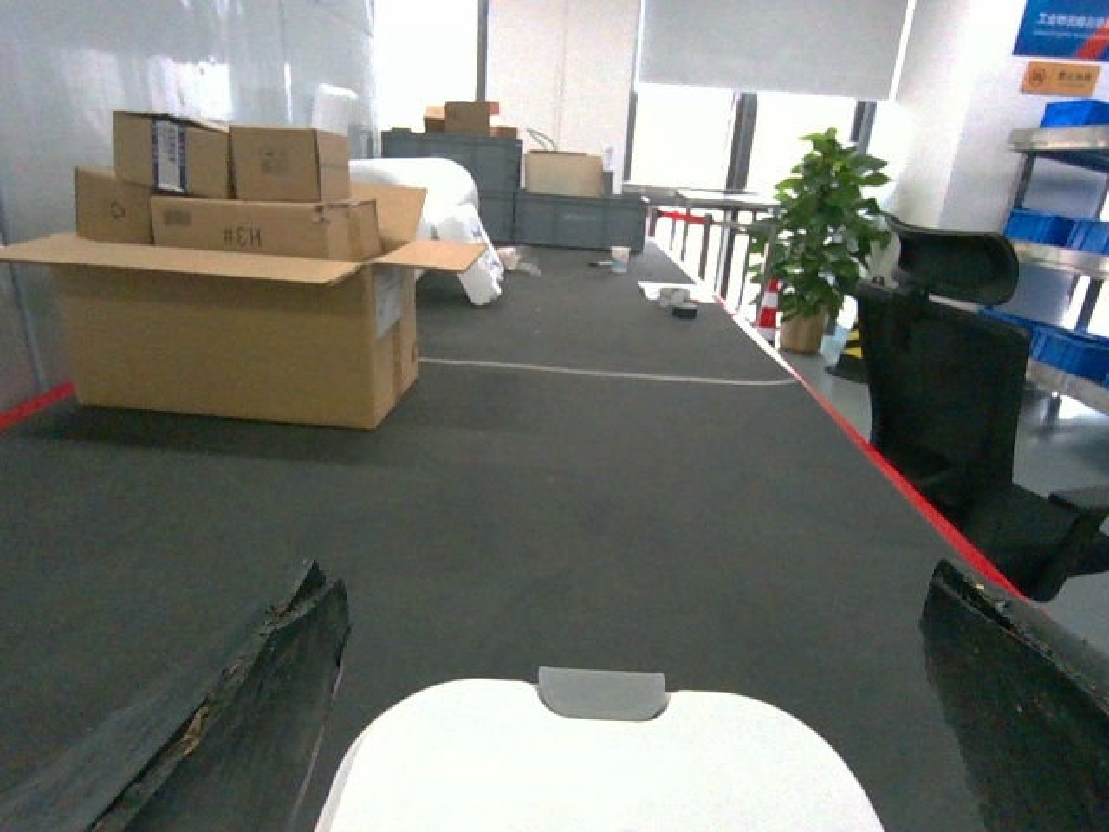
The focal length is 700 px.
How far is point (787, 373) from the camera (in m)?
1.428
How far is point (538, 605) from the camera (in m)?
0.680
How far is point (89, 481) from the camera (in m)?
0.843
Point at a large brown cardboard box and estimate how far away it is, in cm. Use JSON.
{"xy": [163, 151], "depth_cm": 99.6}
